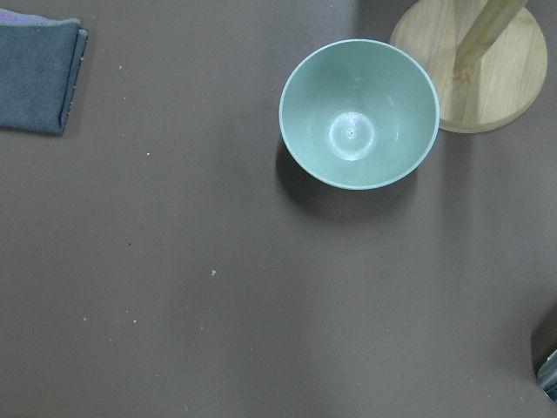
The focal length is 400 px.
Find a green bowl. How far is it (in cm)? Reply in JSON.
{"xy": [359, 112], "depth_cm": 39.0}
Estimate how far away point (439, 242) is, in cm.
37.5
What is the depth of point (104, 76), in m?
0.428
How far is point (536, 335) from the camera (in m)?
0.356
